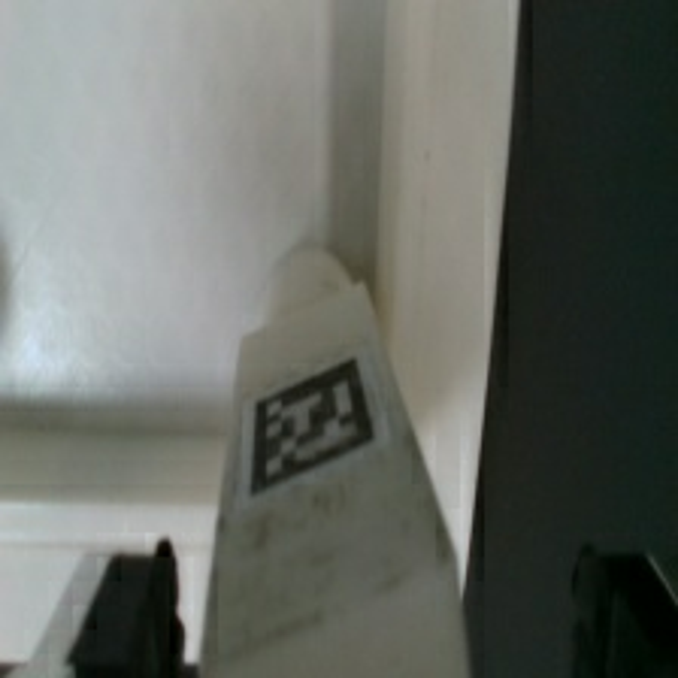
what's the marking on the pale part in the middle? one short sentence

It has a square black-and-white fiducial-style tag on it.

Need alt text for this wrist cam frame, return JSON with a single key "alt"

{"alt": "Close-up from a gripper camera of a pale tapered part beside a white surface with a raised edge"}

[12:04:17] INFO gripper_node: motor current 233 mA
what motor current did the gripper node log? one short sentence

The gripper node logged a motor current of 233 mA.

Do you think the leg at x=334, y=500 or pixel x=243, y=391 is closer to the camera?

The leg at x=334, y=500

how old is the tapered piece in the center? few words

Can't tell from a photo.

